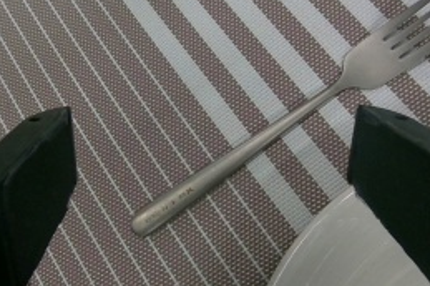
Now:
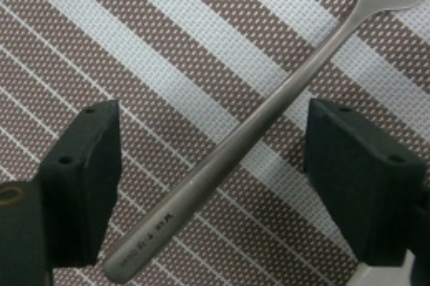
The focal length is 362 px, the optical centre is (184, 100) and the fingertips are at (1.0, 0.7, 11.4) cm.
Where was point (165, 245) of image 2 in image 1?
[180, 214]
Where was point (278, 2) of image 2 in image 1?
[291, 69]
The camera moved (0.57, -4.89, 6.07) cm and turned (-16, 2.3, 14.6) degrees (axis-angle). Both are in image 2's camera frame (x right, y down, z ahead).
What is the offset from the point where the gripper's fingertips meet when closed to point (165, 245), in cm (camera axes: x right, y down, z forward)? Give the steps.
Match in image 1: (180, 214)
Lens distortion: small
Without the rotation = (180, 214) rotated by (16, -2.3, -14.6) degrees = (181, 110)
Disparity in y = 110 − 245 = -135 px
Pixels from centre = 110 − 100 = 10 px
Depth = (focal length × move down − pixels from centre × move ahead) / disparity = (362 × (-4.89) − 10 × 6.07) / (-135) = (-1770.18 − 60.7) / (-135) = -1830.88 / (-135) = 13.6 cm
Right of the camera = (x − centre x) × depth / focal length = (165 − 184) × 13.6 / 362 = -0.7 cm
Down from the camera = (y − centre y) × depth / focal length = (245 − 100) × 13.6 / 362 = 5.4 cm
Offset = (right, down, depth) − fingertips = (-0.7, 5.4, 13.6) − (1.0, 0.7, 11.4) = (-1.7, 4.7, 2.2) cm
If I closed now, would that point be between the fingertips? no
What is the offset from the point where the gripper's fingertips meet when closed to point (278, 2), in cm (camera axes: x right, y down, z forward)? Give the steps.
Match in image 1: (291, 69)
Lens distortion: small
Without the rotation = (291, 69) rotated by (16, -2.3, -14.6) degrees = (258, -63)
Disparity in y = -63 − 2 = -65 px
Pixels from centre = -63 − 100 = -163 px
Depth = (focal length × move down − pixels from centre × move ahead) / disparity = (362 × (-4.89) − (-163) × 6.07) / (-65) = (-1770.18 − (-989.41)) / (-65) = -780.77 / (-65) = 12.0 cm
Right of the camera = (x − centre x) × depth / focal length = (278 − 184) × 12.0 / 362 = 3.1 cm
Down from the camera = (y − centre y) × depth / focal length = (2 − 100) × 12.0 / 362 = -3.2 cm
Offset = (right, down, depth) − fingertips = (3.1, -3.2, 12.0) − (1.0, 0.7, 11.4) = (2.1, -3.9, 0.6) cm
If I closed now, would that point be between the fingertips? no
